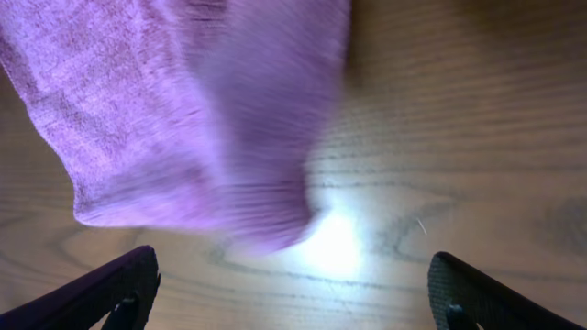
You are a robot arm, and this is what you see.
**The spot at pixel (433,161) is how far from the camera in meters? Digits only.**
0.174

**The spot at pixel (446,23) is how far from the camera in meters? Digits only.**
0.150

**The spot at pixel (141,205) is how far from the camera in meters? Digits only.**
0.235

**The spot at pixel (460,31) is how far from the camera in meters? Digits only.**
0.149

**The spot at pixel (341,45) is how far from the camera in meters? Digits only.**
0.167

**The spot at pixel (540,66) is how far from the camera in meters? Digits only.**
0.145

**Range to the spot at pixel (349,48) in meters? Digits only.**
0.167

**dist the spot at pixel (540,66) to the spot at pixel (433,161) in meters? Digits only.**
0.068

